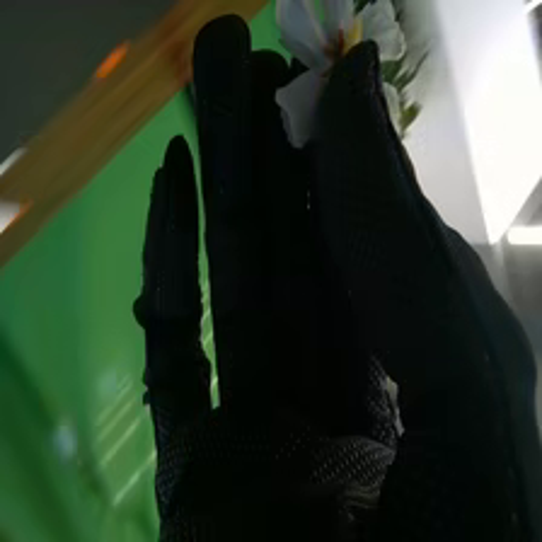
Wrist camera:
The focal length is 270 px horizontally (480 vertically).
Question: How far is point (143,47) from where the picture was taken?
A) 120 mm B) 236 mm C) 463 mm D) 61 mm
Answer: B

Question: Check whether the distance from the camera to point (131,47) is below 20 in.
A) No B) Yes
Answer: B

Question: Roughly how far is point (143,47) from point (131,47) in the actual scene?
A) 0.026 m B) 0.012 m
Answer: B

